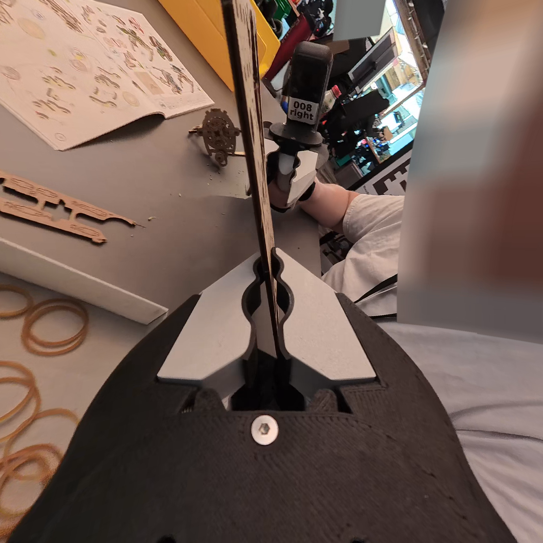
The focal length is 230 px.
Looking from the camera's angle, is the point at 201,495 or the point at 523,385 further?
the point at 523,385

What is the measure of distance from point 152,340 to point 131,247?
13.8cm

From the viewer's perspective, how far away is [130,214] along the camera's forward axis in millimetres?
195

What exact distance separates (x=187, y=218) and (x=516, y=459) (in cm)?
36.8

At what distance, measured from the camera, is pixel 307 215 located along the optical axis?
501 millimetres

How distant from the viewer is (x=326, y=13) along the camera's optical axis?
2.636m

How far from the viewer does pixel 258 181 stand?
0.283ft

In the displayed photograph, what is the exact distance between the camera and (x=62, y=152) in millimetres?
174

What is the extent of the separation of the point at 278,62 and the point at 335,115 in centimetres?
147.8

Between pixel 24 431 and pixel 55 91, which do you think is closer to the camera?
pixel 24 431

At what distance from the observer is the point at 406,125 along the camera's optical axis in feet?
16.058

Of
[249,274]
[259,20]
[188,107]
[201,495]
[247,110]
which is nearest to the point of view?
[201,495]

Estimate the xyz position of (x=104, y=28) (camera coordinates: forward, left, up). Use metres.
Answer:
(0.260, 0.191, 0.278)

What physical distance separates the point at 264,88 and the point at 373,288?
0.662 metres

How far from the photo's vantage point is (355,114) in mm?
2173

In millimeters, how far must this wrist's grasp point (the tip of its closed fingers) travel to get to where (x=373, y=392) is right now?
107

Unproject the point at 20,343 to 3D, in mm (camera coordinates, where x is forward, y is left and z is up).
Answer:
(119, 131, -37)

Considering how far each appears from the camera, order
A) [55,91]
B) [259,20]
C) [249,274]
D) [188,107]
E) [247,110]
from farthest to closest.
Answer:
1. [259,20]
2. [188,107]
3. [55,91]
4. [249,274]
5. [247,110]

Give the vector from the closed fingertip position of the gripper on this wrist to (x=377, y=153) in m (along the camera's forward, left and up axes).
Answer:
(4.408, -2.121, 2.350)

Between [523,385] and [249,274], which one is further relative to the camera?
[523,385]

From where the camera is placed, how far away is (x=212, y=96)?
400 mm

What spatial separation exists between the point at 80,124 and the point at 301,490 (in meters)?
0.274

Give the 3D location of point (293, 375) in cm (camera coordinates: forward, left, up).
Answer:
(7.1, -0.7, -3.2)

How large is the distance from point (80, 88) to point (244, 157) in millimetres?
235

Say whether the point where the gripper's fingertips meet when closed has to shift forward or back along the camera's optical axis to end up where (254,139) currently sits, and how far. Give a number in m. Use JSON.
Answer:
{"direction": "back", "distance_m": 0.078}

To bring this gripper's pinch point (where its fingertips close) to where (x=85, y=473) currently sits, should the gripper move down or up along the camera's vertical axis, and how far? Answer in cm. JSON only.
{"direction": "down", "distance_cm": 5.6}

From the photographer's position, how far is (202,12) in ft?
1.281
